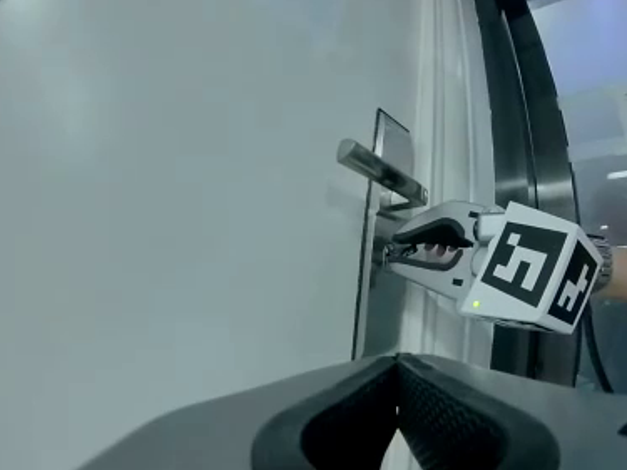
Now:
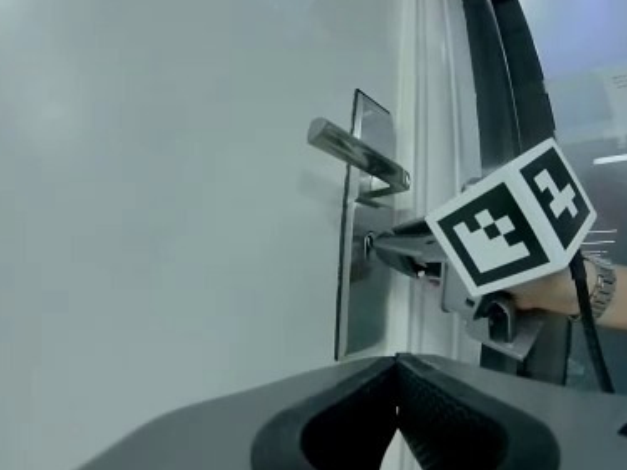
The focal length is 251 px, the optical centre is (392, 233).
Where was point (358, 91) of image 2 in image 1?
[380, 110]
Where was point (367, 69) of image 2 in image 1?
[386, 88]
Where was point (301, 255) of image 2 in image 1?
[326, 262]
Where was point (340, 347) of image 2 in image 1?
[357, 349]
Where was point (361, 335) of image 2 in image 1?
[378, 339]
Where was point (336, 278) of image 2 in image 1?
[356, 285]
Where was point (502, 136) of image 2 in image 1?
[516, 152]
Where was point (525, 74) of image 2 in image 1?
[539, 90]
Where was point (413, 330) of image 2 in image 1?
[426, 339]
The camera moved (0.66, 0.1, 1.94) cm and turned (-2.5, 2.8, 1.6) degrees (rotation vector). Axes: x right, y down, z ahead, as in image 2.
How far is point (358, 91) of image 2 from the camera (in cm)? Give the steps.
Match in image 1: (380, 110)
Lens distortion: too large to triangulate
Depth ≈ 30.7 cm
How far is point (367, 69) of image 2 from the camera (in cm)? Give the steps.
Match in image 1: (386, 88)
Lens distortion: too large to triangulate
Depth ≈ 32.3 cm
